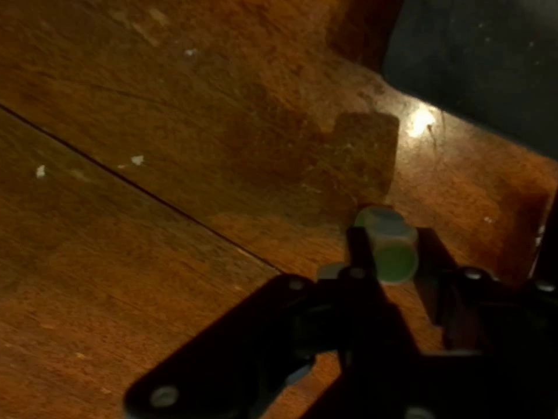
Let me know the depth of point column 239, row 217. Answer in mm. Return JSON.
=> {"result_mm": 196}
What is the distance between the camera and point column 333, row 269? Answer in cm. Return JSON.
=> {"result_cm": 17.4}
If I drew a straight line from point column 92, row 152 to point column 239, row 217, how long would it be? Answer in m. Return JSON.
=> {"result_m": 0.066}
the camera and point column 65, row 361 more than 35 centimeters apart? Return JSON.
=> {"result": false}
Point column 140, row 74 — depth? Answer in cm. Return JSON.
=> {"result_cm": 17.0}
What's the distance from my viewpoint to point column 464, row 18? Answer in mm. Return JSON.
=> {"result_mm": 149}
